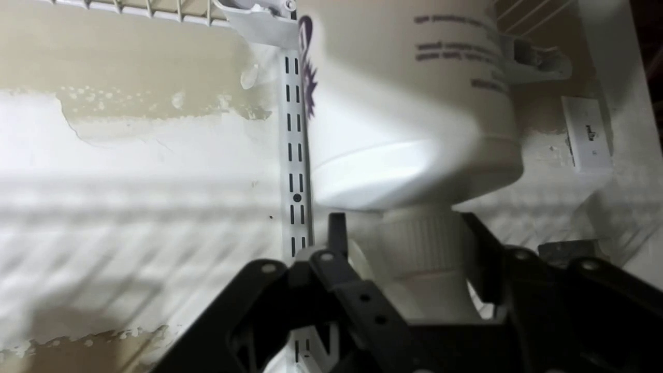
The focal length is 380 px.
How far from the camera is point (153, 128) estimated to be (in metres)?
0.36

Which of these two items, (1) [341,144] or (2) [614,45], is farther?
(2) [614,45]

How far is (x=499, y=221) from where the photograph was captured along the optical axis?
1.525ft

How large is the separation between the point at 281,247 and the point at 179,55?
216mm

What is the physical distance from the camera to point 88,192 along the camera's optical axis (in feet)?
1.08

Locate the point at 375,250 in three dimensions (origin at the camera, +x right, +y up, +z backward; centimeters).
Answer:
(1.6, -2.4, -14.5)

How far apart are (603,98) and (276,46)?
1.600 feet

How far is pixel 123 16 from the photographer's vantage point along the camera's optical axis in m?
0.37

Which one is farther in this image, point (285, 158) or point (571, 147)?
point (571, 147)

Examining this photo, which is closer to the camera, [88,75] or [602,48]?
[88,75]

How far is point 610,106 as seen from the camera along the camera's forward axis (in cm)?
56.6

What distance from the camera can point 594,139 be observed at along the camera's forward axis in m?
0.54

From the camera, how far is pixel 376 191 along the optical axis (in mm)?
130

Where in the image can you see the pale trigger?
[360, 261]

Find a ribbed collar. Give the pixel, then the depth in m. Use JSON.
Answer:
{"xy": [422, 241], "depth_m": 0.138}

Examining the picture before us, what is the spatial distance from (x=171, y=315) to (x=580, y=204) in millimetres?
515

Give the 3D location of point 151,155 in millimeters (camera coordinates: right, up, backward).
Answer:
(-169, 31, -352)

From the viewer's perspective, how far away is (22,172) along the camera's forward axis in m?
0.32

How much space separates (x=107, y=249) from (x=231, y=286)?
0.901 feet
